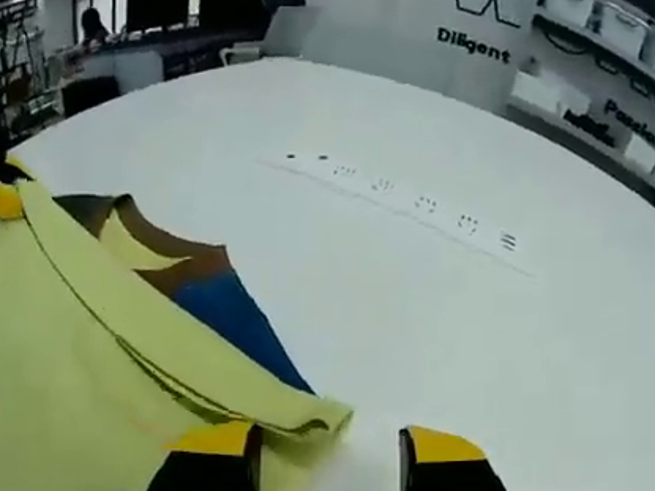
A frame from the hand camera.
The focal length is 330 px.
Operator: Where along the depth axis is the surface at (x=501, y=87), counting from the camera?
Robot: The distance between the lens and the surface at (x=501, y=87) is 191.9 centimetres.
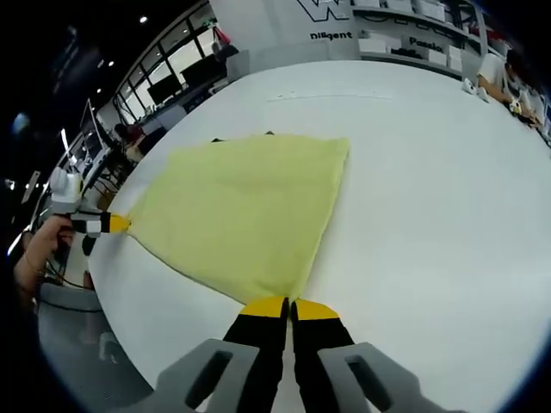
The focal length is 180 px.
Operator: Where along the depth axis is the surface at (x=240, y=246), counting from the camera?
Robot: The distance between the lens and the surface at (x=240, y=246) is 15.5 centimetres.
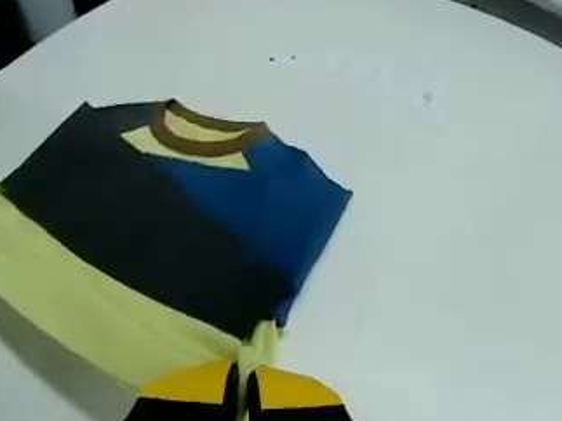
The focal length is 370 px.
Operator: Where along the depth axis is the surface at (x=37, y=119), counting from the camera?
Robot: The distance between the lens and the surface at (x=37, y=119) is 40.1 centimetres.
